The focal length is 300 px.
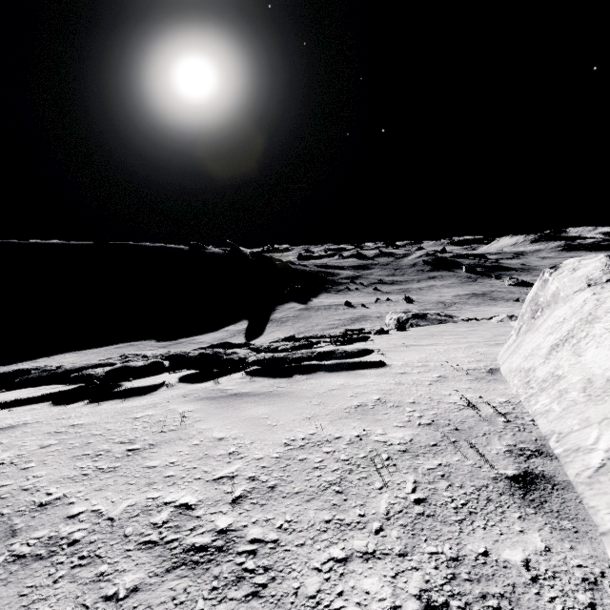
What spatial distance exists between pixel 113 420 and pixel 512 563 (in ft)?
10.5

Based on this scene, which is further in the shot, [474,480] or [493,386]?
[493,386]

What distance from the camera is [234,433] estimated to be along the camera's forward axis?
2.47m

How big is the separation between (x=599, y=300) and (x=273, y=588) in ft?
13.3

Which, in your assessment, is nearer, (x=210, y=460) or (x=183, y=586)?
(x=183, y=586)

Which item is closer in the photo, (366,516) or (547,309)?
(366,516)

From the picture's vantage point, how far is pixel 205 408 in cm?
318

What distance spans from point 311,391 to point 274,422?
1.04 meters

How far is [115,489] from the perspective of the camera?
1774 mm

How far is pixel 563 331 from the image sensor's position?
11.0 ft

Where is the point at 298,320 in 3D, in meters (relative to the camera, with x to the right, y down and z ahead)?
(-1.17, 2.96, 57.47)

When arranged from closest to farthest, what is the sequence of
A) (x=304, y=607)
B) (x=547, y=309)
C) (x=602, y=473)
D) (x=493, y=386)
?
(x=304, y=607) → (x=602, y=473) → (x=493, y=386) → (x=547, y=309)

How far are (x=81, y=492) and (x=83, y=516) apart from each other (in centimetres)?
25

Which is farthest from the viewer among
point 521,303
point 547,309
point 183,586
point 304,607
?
point 521,303

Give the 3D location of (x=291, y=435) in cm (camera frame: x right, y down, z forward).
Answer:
(-11, 103, 240)

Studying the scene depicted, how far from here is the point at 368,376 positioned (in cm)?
424

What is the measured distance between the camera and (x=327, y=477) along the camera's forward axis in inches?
71.9

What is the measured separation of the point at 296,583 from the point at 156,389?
157 inches

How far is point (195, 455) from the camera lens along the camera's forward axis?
7.02 ft

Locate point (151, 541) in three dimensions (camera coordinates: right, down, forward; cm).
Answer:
(-70, 107, 138)

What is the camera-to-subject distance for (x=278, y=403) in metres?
3.21

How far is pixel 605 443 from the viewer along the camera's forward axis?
1829mm

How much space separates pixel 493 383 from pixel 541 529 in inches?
97.4
